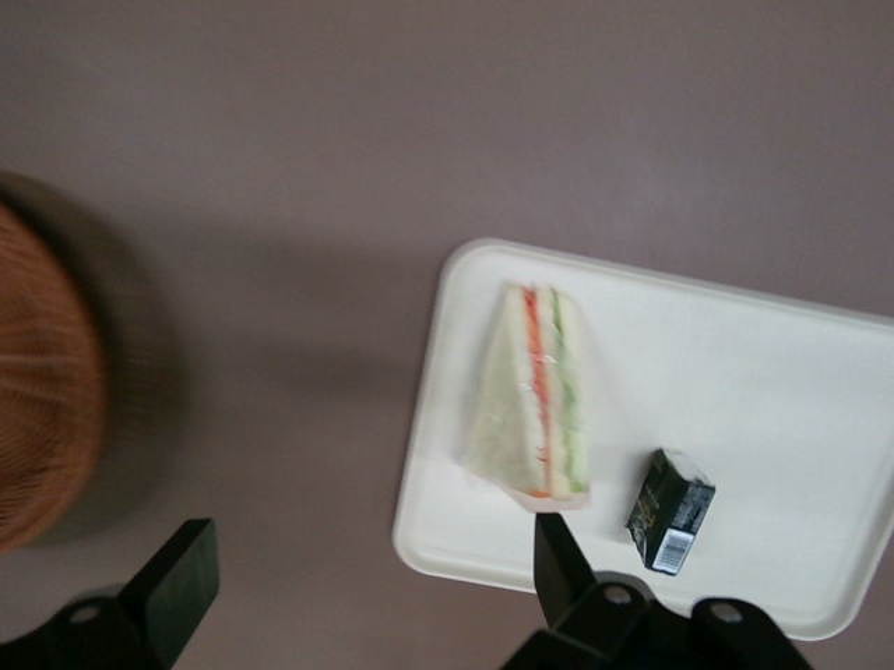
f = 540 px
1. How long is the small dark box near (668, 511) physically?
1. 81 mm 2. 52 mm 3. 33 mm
1
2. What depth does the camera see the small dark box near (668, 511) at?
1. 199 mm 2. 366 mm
2
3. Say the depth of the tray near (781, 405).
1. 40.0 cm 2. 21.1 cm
1
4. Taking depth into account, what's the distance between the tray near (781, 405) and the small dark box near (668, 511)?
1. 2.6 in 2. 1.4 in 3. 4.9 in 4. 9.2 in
3
